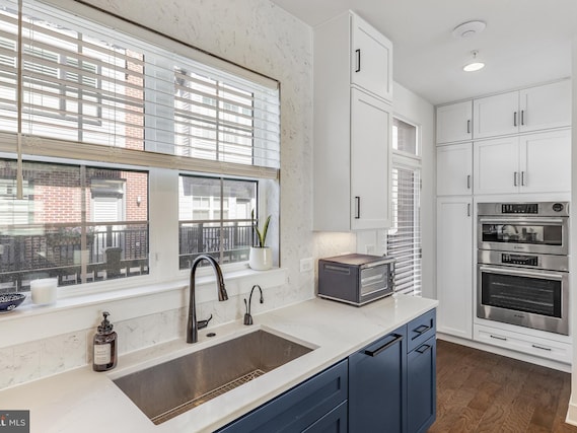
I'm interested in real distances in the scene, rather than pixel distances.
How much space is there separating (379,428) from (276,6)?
7.74ft

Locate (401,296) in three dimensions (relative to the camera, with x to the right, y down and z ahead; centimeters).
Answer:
(77, 55, 236)

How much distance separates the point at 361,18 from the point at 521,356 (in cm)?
336

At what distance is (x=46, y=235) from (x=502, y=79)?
11.9 feet

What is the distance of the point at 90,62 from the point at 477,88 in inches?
132

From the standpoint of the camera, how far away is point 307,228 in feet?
7.31

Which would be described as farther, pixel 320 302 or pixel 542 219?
pixel 542 219

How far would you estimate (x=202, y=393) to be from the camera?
4.82ft

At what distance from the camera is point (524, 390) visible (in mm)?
2778

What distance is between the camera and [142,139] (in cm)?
145

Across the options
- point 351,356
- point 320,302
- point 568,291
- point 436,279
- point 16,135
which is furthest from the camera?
point 436,279

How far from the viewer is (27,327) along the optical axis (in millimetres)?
1139

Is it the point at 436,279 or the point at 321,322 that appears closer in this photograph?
the point at 321,322

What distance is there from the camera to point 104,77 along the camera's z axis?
1341mm

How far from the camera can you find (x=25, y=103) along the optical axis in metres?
1.16

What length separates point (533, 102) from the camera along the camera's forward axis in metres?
3.21

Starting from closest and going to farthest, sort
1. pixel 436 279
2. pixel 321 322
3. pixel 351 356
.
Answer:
pixel 351 356 → pixel 321 322 → pixel 436 279

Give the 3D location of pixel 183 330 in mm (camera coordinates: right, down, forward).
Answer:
(-491, 529, 1581)

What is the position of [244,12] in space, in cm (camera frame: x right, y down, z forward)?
(-24, -111, 185)

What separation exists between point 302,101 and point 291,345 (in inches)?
57.9

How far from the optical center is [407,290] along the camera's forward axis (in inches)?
136

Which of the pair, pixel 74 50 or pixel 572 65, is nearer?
pixel 74 50

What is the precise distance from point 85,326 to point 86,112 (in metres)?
0.85
